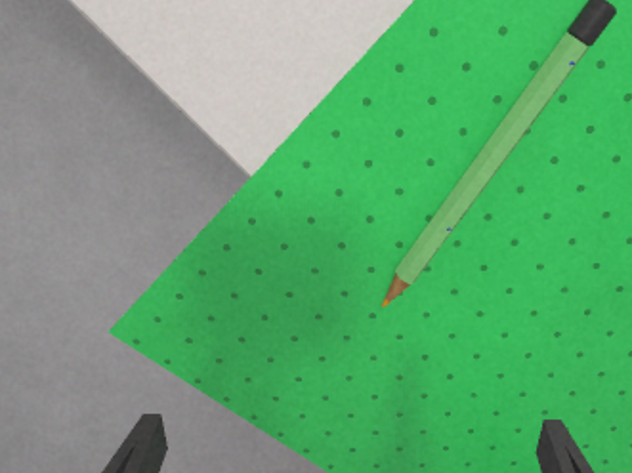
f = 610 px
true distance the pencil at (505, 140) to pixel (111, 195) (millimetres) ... 962
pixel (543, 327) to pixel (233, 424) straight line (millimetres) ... 1149
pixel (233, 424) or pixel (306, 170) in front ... pixel (306, 170)
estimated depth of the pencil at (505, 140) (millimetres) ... 208
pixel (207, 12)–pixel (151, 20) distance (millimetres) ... 19
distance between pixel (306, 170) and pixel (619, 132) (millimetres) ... 116
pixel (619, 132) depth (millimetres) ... 212
